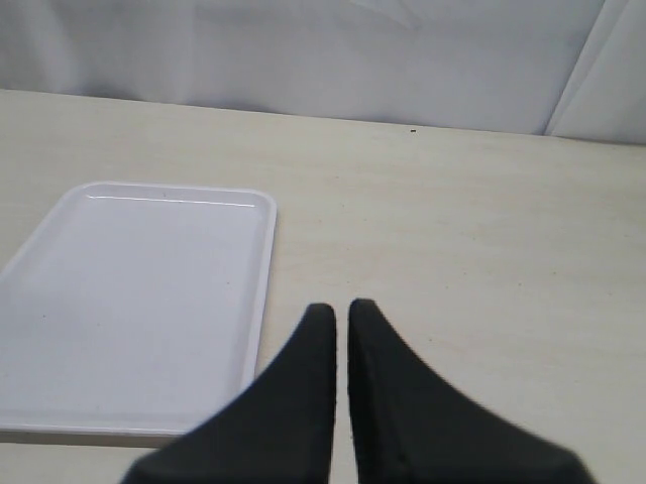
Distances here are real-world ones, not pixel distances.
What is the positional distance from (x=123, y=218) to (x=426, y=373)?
1.411 ft

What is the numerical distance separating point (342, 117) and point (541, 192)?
0.271 meters

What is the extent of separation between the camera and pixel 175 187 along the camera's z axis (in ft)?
1.613

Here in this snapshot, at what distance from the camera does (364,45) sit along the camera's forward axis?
612mm

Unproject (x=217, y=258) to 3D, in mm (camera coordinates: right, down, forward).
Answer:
(-89, 31, 422)

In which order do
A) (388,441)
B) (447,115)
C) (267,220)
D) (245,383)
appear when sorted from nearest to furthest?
(388,441) → (245,383) → (267,220) → (447,115)

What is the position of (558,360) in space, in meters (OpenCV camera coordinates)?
(0.167, 0.098, 0.355)

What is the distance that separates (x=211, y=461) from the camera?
5.4 cm

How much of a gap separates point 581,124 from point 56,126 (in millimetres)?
658

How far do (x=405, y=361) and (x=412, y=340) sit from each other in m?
0.288

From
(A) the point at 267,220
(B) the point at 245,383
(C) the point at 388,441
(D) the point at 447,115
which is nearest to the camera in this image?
(C) the point at 388,441

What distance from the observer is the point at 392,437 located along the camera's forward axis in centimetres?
6.1

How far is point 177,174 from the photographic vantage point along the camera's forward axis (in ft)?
1.747

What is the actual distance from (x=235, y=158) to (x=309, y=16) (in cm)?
19.4

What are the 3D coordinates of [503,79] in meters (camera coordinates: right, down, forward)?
(0.225, -0.178, 0.621)

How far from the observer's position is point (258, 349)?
345 mm

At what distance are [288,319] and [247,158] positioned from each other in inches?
10.06

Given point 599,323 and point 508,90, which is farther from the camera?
point 508,90

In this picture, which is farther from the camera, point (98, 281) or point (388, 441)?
point (98, 281)

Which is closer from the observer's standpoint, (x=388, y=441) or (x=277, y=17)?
(x=388, y=441)

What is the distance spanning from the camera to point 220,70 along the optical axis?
65.2cm

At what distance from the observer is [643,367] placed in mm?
355

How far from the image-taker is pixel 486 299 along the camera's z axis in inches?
15.79
